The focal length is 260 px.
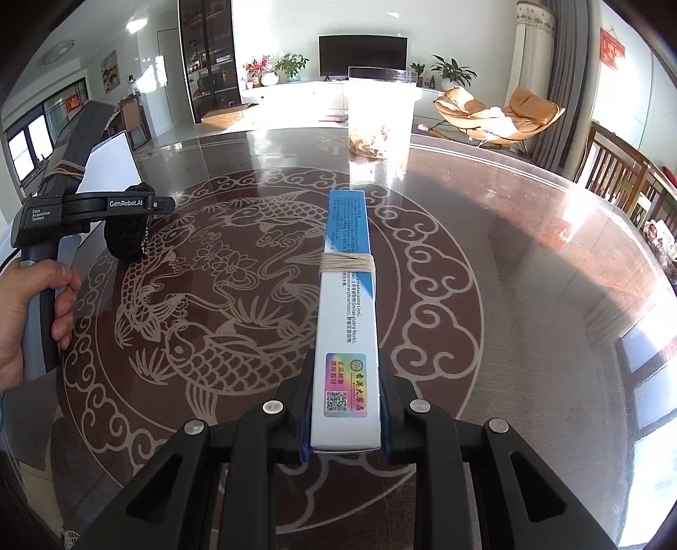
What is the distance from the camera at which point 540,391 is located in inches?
4.38

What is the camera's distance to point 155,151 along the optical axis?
44.4cm

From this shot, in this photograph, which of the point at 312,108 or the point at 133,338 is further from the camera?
the point at 312,108

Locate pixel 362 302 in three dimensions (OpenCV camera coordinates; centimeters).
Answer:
(0.8, 0.5, 10.3)

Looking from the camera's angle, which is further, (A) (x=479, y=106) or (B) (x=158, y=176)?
(A) (x=479, y=106)

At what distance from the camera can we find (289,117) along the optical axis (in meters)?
2.282

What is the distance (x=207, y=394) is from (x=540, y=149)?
2642mm

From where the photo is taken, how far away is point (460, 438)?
0.208 ft

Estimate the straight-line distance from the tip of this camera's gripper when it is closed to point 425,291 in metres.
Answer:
0.070

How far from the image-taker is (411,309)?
15.2 cm

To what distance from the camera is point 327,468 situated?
0.316 feet

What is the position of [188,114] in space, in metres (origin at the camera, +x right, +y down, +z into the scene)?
(-2.564, -2.919, 3.028)

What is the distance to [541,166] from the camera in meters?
1.625

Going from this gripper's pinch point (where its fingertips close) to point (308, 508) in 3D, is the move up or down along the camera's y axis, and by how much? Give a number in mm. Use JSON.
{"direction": "down", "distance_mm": 59}

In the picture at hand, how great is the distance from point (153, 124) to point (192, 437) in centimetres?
486.5

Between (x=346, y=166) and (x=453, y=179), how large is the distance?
12.7 centimetres

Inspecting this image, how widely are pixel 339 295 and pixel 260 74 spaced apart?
326.2 cm

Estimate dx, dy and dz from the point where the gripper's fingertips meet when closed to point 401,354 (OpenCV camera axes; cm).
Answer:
(3.0, -0.3, 0.4)

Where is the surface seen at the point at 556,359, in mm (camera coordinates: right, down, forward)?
(138, 45, 123)

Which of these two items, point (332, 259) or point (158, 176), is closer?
point (332, 259)

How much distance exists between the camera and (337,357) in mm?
88

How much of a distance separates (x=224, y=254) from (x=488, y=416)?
20.6 cm

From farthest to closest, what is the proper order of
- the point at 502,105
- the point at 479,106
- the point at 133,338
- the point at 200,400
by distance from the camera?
the point at 502,105 → the point at 479,106 → the point at 133,338 → the point at 200,400

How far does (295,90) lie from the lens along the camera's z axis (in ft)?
6.832

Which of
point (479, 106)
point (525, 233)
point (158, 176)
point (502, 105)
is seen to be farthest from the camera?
point (502, 105)

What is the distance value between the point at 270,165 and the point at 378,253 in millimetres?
205

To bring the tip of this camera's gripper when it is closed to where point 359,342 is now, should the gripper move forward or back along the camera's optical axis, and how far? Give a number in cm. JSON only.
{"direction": "back", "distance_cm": 3.8}
